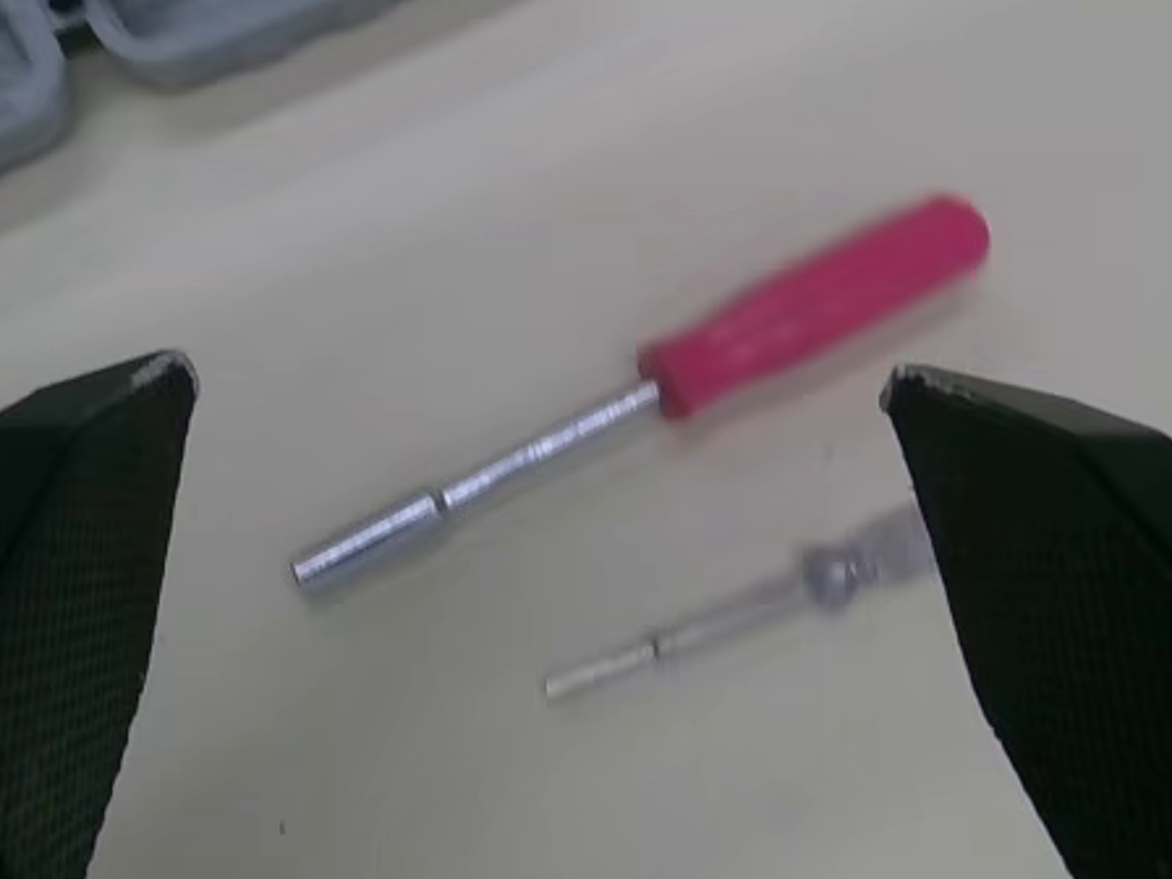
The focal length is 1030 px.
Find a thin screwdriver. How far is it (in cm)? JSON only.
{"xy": [901, 260], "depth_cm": 22.7}
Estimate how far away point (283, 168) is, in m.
0.244
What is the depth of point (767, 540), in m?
0.230
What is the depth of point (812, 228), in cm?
25.0
